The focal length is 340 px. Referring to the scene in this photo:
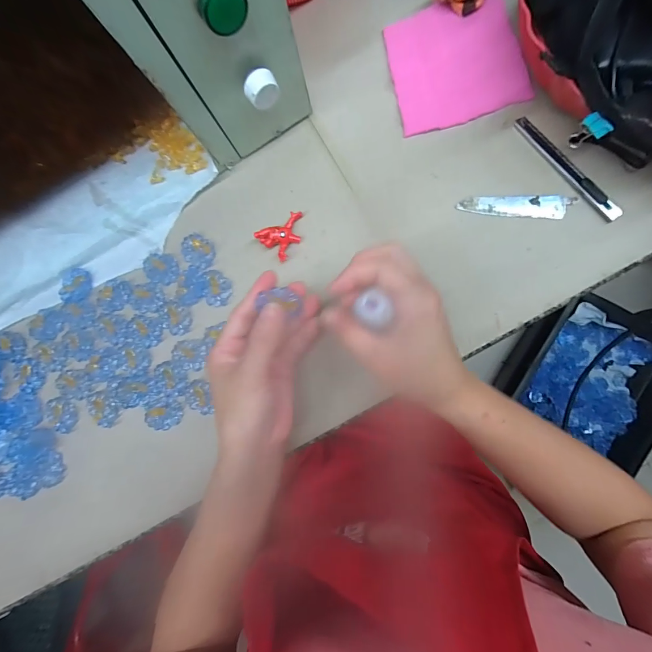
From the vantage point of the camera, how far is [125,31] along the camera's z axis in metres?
0.194

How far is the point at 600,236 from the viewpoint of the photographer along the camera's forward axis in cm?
30.5

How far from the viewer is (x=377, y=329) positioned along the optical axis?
0.225m

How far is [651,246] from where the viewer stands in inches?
11.77

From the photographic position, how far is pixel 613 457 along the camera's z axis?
0.835m

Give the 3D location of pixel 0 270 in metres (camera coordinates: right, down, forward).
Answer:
(-0.335, -0.057, 0.346)

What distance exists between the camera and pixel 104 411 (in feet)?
1.101

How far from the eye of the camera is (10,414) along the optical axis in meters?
0.344

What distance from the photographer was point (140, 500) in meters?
0.568

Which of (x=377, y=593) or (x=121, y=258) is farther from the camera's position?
(x=121, y=258)

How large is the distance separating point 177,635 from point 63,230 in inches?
15.05

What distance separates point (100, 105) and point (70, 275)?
0.553 feet

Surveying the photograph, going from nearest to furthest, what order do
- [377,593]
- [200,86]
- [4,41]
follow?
[377,593]
[200,86]
[4,41]

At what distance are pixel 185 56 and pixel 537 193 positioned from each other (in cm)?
30.8

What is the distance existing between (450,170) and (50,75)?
37.9cm

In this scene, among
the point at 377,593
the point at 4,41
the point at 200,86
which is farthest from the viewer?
the point at 4,41

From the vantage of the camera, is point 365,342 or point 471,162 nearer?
point 365,342

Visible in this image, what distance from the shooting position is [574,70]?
257mm

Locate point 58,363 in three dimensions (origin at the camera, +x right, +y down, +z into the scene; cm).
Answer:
(-27.8, 3.9, 34.9)

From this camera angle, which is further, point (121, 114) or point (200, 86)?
point (121, 114)

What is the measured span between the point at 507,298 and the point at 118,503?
0.620 m

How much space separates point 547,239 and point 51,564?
713mm

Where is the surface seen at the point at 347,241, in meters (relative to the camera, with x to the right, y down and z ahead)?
(0.021, -0.082, 0.328)
